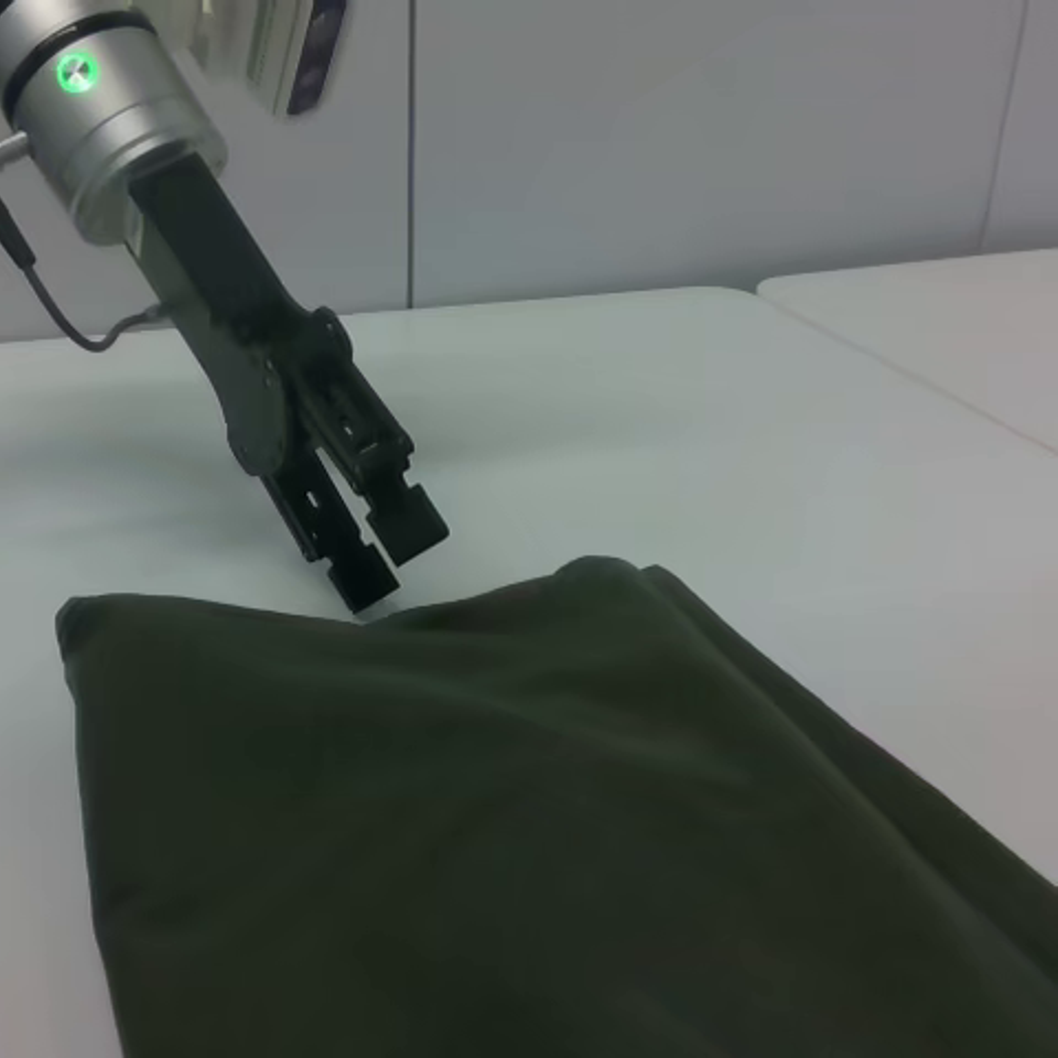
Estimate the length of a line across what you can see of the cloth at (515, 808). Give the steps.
True size ≈ 22.9 cm
Edge pixels: (82, 808), (955, 808)
Apparent size = 955 - 82 = 873 px
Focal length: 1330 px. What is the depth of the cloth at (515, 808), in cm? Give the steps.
Distance = focal length * true size / apparent size = 1330 * 22.9 / 873 = 34.9 cm
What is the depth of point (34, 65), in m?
0.452
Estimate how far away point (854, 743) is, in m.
0.377
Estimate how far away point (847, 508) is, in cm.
52.9
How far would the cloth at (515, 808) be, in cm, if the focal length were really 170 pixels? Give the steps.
Distance = focal length * true size / apparent size = 170 * 22.9 / 873 = 4.5 cm
